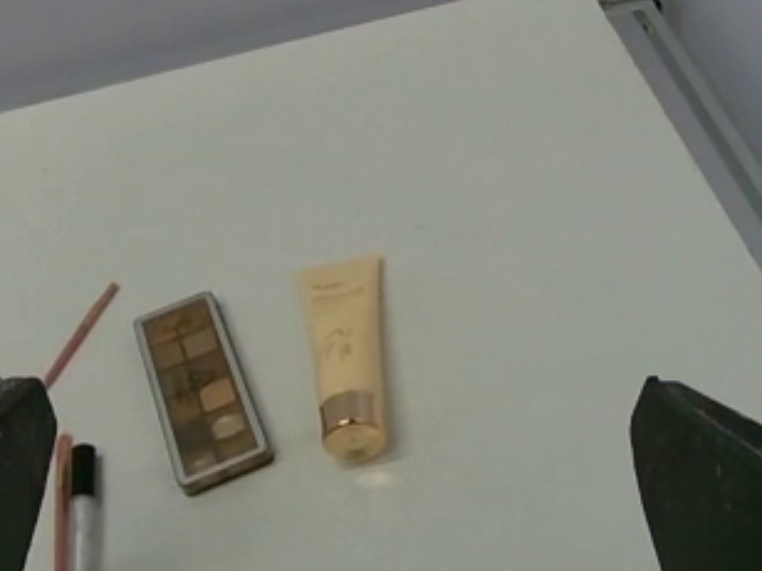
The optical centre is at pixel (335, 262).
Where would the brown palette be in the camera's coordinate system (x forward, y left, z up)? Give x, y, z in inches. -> (21.6, 3.0, -2.8)
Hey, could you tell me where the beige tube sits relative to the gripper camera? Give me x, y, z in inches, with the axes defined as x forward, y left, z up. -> (20.5, -0.2, -1.9)
